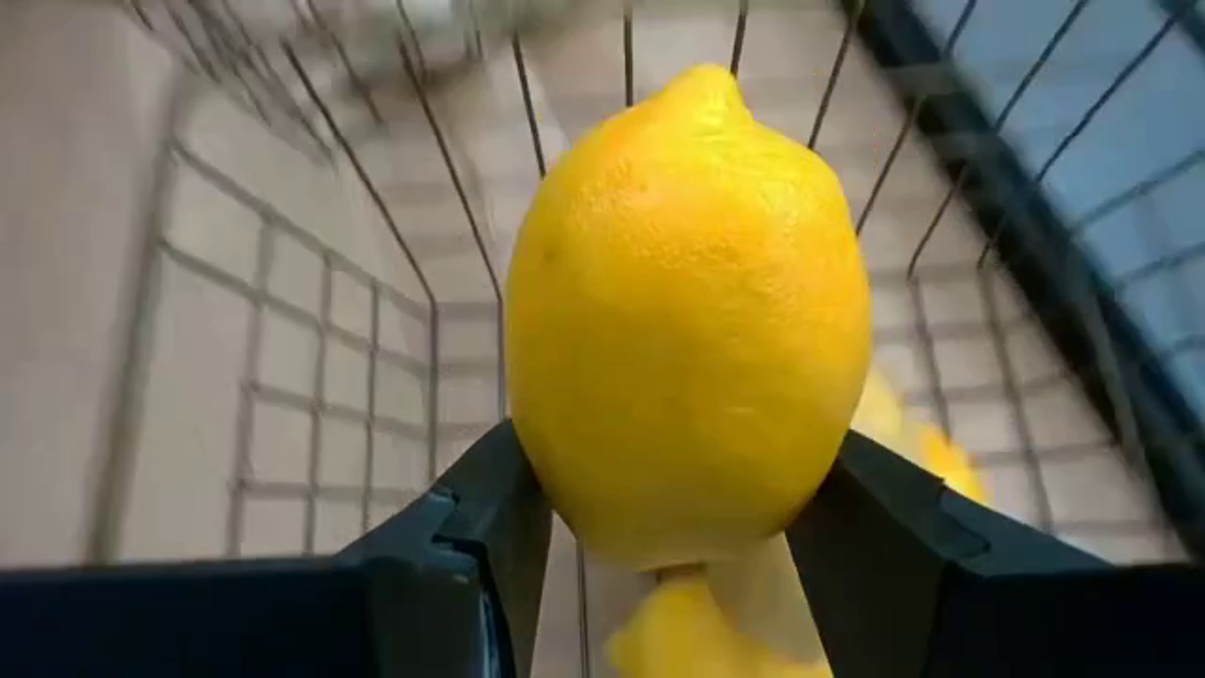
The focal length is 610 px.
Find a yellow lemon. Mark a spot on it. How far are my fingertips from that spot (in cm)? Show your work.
Where the fingertips would meet: at (661, 441), depth ≈ 10.9 cm
Yellow lemon: at (690, 311), depth ≈ 6.8 cm
Forward = object depth - fingertip depth = 6.8 - 10.9 = -4.1 cm
Right of the fingertips ≈ -0.1 cm
Down from the fingertips ≈ -2.1 cm
Total distance = sqrt(forward^2 + right^2 + down^2) = sqrt((-4.1)^2 + (-0.1)^2 + (-2.1)^2) = 4.6 cm
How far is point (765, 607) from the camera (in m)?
0.170
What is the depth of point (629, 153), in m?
0.072
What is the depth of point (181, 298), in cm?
26.9
